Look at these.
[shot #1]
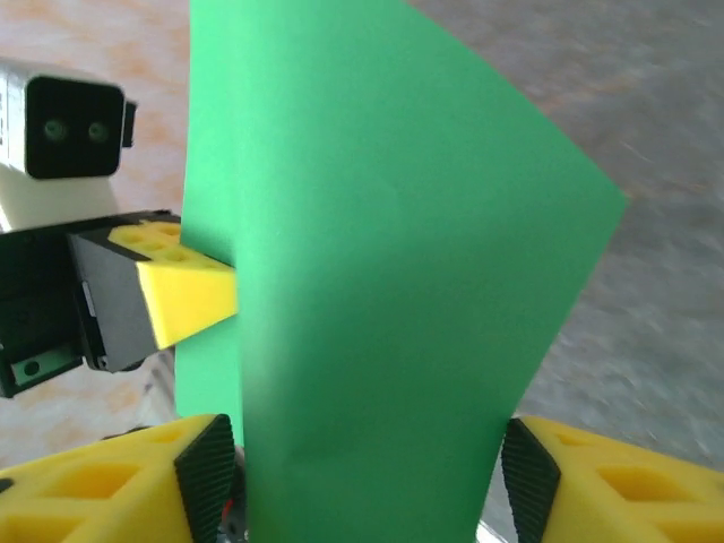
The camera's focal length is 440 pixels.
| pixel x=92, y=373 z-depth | 702 millimeters |
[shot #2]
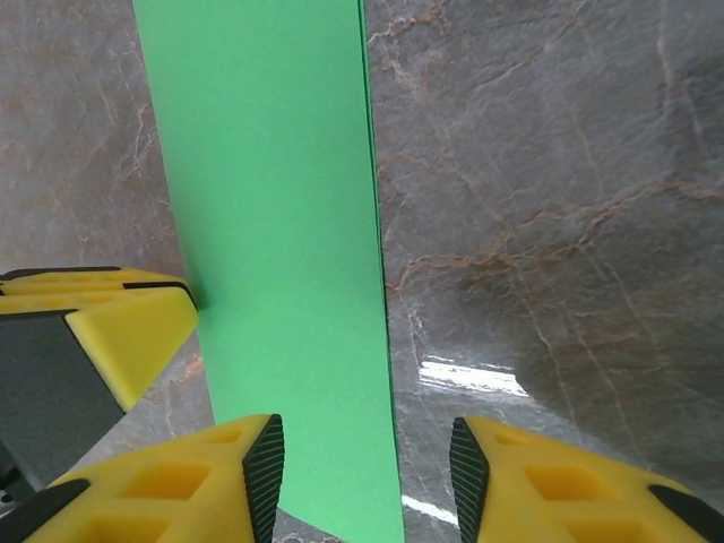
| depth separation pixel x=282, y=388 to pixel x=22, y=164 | 108 millimeters |
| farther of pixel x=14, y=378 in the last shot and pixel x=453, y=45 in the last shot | pixel x=14, y=378 in the last shot |
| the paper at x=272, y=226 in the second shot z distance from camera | 140 millimeters |
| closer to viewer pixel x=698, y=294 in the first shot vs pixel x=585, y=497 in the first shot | pixel x=585, y=497 in the first shot |
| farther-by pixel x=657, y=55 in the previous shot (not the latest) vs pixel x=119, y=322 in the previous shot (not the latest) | 156 millimeters |
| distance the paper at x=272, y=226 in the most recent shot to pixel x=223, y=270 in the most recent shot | 35 millimeters |
